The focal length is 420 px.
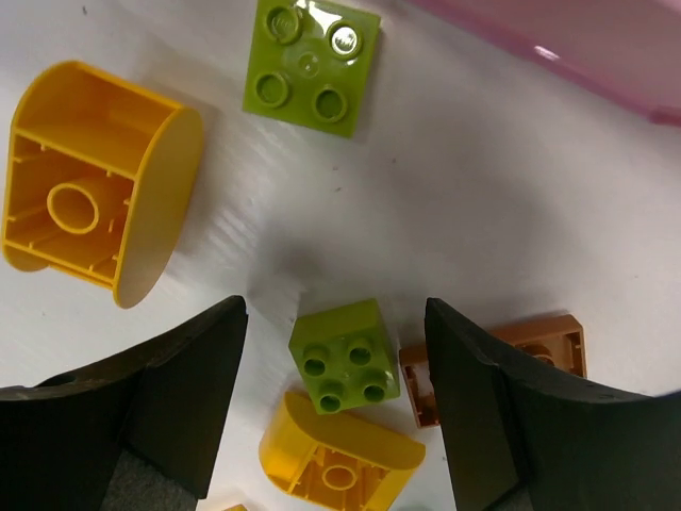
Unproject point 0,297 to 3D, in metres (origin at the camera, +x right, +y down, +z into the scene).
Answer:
(-0.135, 0.017, 0.160)

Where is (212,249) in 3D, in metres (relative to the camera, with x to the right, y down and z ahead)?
(-0.049, -0.001, 0.148)

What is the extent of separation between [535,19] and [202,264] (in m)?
0.131

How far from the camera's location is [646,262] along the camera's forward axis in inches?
5.63

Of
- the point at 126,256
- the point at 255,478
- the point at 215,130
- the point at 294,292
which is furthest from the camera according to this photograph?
the point at 255,478

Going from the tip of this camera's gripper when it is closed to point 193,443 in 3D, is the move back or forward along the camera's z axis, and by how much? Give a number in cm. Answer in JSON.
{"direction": "back", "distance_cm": 4.9}

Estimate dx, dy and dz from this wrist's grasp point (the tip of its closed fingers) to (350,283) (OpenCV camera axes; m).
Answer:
(0.006, -0.008, 0.002)

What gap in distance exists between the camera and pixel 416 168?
5.31 inches

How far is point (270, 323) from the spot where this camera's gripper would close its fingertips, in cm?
2.7

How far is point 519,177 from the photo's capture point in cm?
13.4

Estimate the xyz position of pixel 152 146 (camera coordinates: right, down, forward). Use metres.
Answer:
(-0.046, -0.025, 0.097)

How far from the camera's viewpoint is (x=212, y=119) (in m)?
0.132

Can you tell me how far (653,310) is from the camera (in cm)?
15.0

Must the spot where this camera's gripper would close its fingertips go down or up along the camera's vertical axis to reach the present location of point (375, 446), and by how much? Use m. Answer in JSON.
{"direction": "down", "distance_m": 0.056}

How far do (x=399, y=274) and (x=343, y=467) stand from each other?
0.077 metres

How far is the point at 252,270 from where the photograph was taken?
0.495ft

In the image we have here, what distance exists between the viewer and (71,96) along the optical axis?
4.13 inches

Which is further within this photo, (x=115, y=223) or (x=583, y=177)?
(x=583, y=177)

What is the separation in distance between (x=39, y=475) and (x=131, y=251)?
0.062 meters

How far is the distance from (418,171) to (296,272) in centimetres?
5.5

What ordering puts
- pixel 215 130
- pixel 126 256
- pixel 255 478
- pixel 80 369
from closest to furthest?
pixel 80 369 → pixel 126 256 → pixel 215 130 → pixel 255 478

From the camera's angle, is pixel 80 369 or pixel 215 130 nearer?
pixel 80 369

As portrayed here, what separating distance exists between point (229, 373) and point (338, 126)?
0.081 m

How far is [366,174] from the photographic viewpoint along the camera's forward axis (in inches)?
5.37

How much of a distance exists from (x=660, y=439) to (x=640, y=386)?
0.152m

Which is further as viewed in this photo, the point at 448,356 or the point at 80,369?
the point at 448,356

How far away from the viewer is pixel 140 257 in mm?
116
